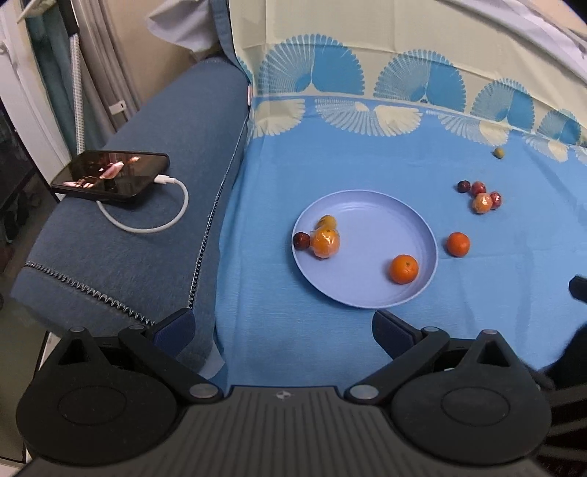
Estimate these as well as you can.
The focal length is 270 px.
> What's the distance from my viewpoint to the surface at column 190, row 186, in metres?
0.316
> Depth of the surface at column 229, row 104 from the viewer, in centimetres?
47.4
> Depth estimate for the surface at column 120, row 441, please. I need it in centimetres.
3.7
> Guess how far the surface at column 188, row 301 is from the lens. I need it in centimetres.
27.6
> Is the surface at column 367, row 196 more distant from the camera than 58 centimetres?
no
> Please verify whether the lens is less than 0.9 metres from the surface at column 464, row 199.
yes
